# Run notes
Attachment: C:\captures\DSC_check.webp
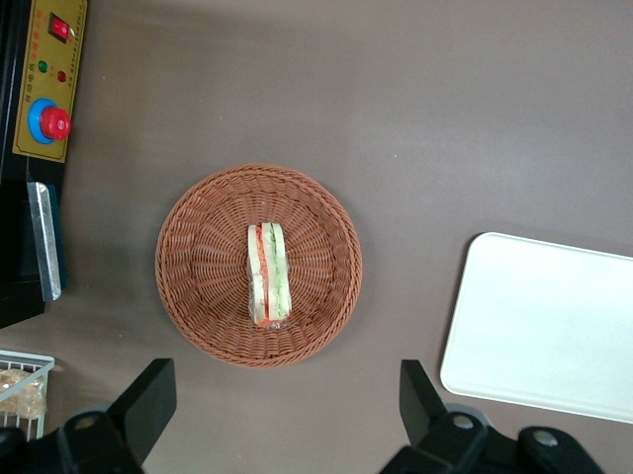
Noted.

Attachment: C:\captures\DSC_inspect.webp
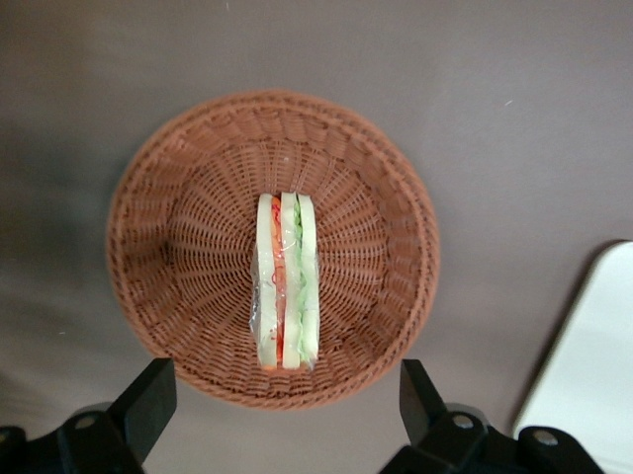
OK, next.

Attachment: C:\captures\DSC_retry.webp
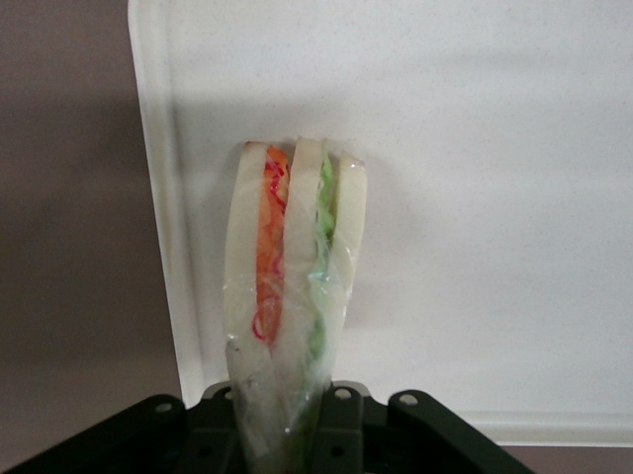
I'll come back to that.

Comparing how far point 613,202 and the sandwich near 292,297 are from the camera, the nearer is the sandwich near 292,297.
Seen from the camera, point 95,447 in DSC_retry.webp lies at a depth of 3.7 inches.
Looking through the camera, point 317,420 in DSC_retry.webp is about 4.4 inches away.
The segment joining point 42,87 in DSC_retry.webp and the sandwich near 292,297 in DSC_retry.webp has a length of 5.8 inches.
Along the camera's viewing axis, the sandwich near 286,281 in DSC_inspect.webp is 11.9 inches out.
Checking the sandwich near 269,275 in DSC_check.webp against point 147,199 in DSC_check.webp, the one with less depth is the sandwich near 269,275 in DSC_check.webp.
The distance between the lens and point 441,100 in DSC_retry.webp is 6.7 inches.
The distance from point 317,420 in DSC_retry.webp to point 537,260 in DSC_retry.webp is 6.2 inches.
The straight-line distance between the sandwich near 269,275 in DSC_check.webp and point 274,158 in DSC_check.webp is 7.3 inches.
